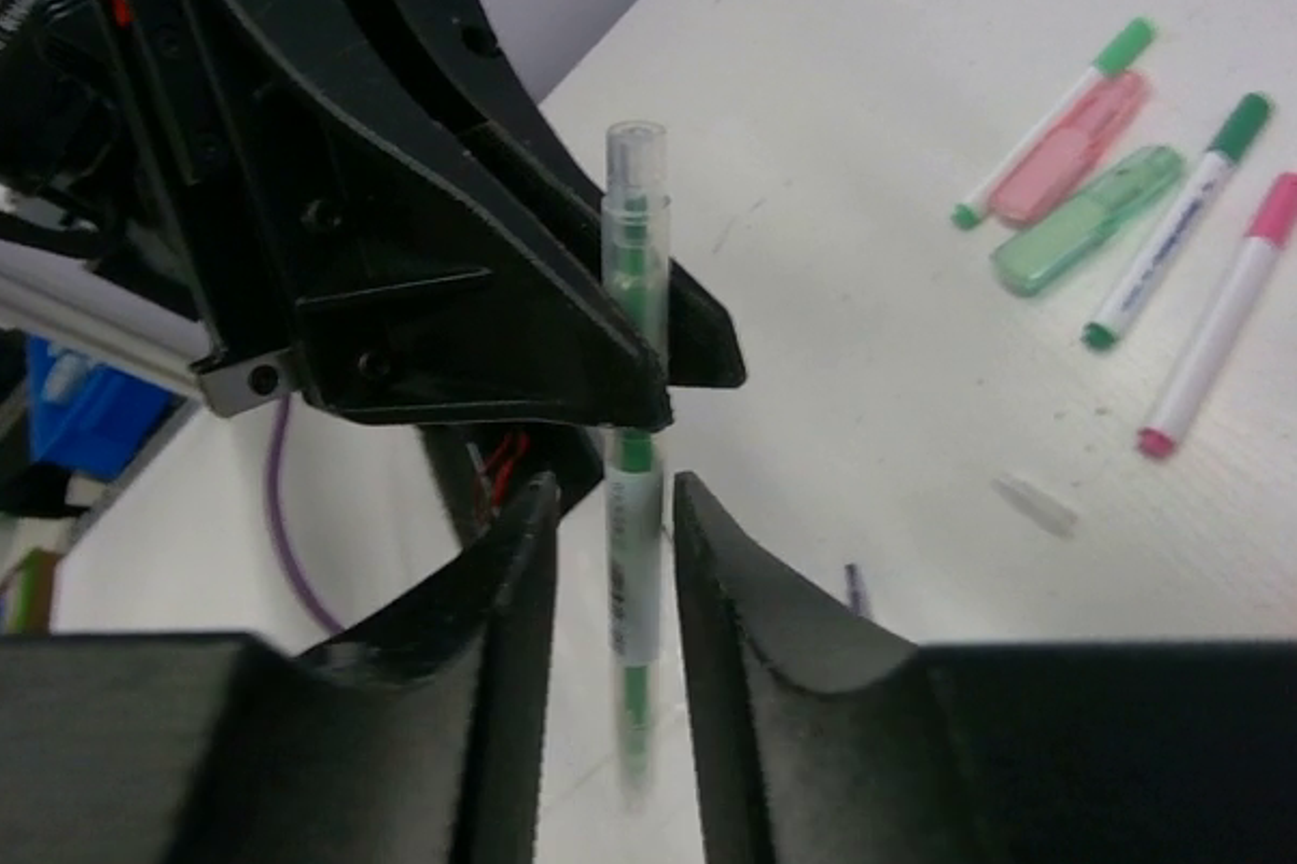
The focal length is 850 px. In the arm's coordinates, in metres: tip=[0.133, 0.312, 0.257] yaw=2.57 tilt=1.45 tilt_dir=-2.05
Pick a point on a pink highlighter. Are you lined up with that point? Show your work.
Pink highlighter: at (1078, 141)
Spot straight below the gripper: (616, 472)
Error right in the image: about 0.083 m
Error up in the image: about 0.224 m
Image right, in the arm's axes = (cos(yaw), sin(yaw)) = (cos(2.57), sin(2.57)) = (-0.841, 0.541)
Image up, in the arm's axes = (-sin(yaw), cos(yaw)) = (-0.541, -0.841)
Move = error right * image right + error up * image up = 0.083 * (-0.841, 0.541) + 0.224 * (-0.541, -0.841) = (-0.191, -0.143) m
Goal = tip + move = (0.133, 0.312) + (-0.191, -0.143) = (-0.058, 0.169) m
Length of the move = sqrt((-0.191)^2 + (-0.143)^2) = 0.239 m
Lined up (within 0.02 m)? 0.239 >= 0.02, so no
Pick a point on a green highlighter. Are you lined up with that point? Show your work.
Green highlighter: at (1136, 184)
Spot straight below the gripper: (616, 472)
Error right in the image: about 0.097 m
Error up in the image: about 0.192 m
Image right, in the arm's axes = (cos(yaw), sin(yaw)) = (cos(2.57), sin(2.57)) = (-0.841, 0.541)
Image up, in the arm's axes = (-sin(yaw), cos(yaw)) = (-0.541, -0.841)
Move = error right * image right + error up * image up = 0.097 * (-0.841, 0.541) + 0.192 * (-0.541, -0.841) = (-0.185, -0.109) m
Goal = tip + move = (0.133, 0.312) + (-0.185, -0.109) = (-0.052, 0.203) m
Length of the move = sqrt((-0.185)^2 + (-0.109)^2) = 0.215 m
Lined up (within 0.02 m)? 0.215 >= 0.02, so no
